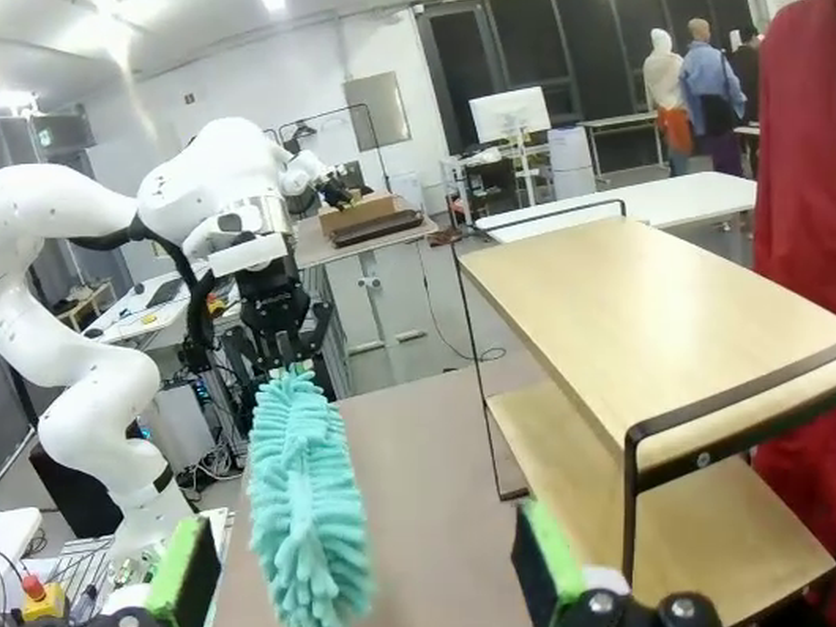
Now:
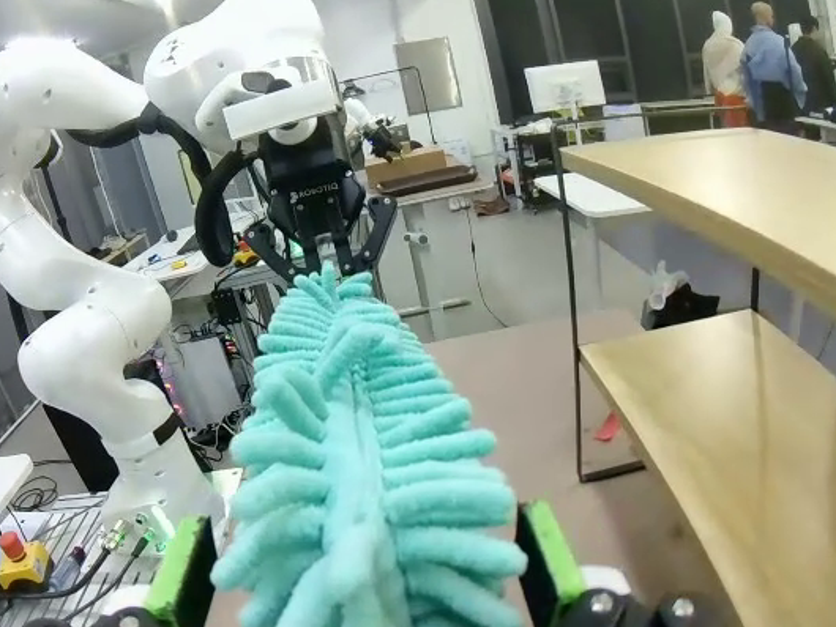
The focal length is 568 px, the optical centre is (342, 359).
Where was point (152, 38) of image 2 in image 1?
[108, 91]
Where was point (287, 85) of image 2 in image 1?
[252, 237]
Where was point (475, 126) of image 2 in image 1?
[425, 158]
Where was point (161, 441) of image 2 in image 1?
[160, 490]
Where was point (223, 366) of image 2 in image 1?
[196, 411]
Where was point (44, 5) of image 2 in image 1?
[5, 64]
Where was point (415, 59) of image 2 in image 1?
[364, 95]
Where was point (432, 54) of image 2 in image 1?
[381, 89]
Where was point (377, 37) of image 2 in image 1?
[326, 76]
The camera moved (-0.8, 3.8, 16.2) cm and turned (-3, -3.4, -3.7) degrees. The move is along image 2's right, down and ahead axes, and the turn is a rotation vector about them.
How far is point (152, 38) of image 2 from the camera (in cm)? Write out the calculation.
Match in image 1: (108, 91)
Lens distortion: too large to triangulate
Depth ≈ 486.5 cm
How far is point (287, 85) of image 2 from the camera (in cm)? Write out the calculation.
Match in image 1: (252, 237)
Lens distortion: too large to triangulate
Depth ≈ 37.6 cm
